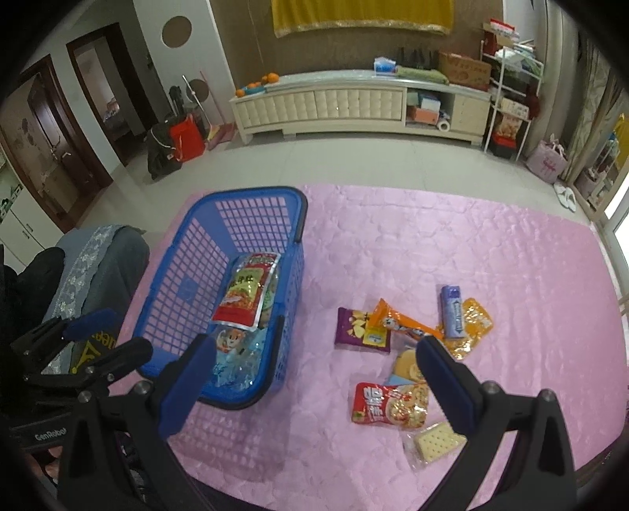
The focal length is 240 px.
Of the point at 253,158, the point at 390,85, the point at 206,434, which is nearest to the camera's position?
the point at 206,434

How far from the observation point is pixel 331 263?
1.143 feet

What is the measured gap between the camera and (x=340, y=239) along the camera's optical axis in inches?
14.44

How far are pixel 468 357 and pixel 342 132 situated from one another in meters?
1.442

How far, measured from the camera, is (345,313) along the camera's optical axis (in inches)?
11.72

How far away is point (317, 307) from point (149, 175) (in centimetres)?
194.4

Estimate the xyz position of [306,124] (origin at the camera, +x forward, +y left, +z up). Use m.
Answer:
(1.268, 0.061, 0.851)

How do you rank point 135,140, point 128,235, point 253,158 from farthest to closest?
point 135,140, point 253,158, point 128,235

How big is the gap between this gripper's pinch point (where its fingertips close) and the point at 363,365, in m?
0.168

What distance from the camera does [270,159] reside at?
125.3 cm

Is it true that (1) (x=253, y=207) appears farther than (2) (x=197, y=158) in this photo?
No

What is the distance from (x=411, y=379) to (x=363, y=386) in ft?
0.183

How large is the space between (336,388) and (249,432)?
0.397ft

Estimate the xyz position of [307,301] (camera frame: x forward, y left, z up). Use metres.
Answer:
(0.323, 0.013, -0.048)

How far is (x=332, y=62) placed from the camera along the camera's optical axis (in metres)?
1.151

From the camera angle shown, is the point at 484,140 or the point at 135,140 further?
the point at 135,140

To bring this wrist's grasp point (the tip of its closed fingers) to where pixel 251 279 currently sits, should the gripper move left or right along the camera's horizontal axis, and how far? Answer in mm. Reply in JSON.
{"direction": "left", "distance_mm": 91}

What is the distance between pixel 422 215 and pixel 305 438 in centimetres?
36.9

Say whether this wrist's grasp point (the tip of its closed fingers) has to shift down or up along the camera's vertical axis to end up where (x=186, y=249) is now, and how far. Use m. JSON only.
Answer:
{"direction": "up", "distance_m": 0.058}

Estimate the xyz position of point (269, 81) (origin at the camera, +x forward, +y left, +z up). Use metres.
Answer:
(1.102, 0.281, 1.089)

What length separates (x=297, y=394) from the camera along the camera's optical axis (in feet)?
0.844

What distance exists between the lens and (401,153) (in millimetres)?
1156

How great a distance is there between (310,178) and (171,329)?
100.6cm

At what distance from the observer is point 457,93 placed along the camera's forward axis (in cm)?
91.3

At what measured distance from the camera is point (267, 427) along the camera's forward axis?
23.5cm

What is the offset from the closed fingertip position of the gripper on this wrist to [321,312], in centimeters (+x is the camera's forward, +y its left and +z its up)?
(18.3, -0.5, -2.4)

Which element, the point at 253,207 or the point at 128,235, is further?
the point at 128,235
